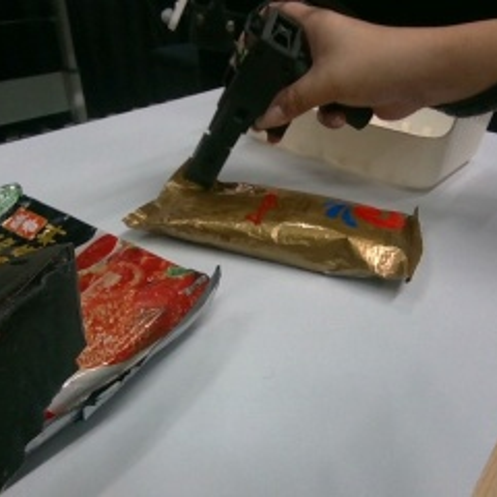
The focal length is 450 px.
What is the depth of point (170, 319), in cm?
21.2
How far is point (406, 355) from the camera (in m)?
0.236
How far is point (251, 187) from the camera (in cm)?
33.7
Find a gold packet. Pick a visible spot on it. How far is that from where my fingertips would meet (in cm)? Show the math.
Where the fingertips would meet: pixel (293, 279), depth: about 11.4 cm
Gold packet: pixel (326, 235), depth: about 28.8 cm
Forward = object depth - fingertip depth = 28.8 - 11.4 = 17.4 cm
Right of the fingertips: about 3.6 cm
Down from the fingertips: about -1.7 cm
Total distance = sqrt(forward^2 + right^2 + down^2) = sqrt(17.4^2 + 3.6^2 + (-1.7)^2) = 17.8 cm
